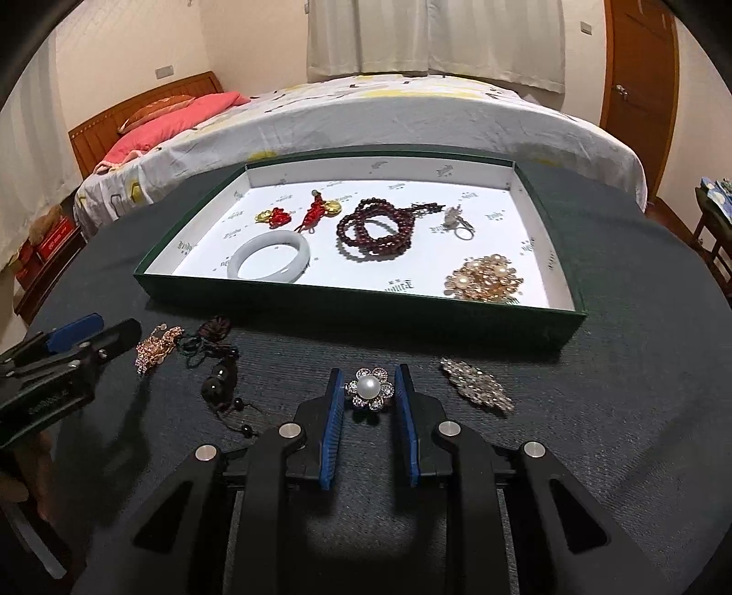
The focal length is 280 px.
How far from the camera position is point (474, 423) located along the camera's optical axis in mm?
121

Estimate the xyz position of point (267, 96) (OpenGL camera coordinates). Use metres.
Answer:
(-0.621, 1.274, -1.261)

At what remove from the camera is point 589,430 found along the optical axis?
104 mm

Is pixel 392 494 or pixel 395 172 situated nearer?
pixel 392 494

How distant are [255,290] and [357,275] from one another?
0.072 m

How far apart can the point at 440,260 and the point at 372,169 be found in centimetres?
15.9

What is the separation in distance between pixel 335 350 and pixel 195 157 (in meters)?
0.711

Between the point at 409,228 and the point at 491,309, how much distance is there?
0.110 m

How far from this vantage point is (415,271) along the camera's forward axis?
0.626ft

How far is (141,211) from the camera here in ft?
1.273

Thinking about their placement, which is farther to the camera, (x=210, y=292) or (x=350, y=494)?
(x=210, y=292)

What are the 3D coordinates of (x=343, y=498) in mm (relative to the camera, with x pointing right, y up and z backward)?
(-12, -86, -104)

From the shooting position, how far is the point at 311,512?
99mm

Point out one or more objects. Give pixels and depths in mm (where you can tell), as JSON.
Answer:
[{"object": "green tray", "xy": [366, 316], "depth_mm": 148}, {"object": "gold chain", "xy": [156, 350]}, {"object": "white bangle", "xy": [269, 256]}, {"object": "crystal brooch", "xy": [476, 387], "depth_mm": 127}, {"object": "dark red bead bracelet", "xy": [375, 229]}, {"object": "gold pearl brooch", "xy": [485, 277], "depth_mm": 171}]

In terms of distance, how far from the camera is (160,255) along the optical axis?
20.8cm

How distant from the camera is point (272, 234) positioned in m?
0.225

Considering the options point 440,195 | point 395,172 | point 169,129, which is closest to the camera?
point 440,195

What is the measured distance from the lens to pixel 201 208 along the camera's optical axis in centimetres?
25.4
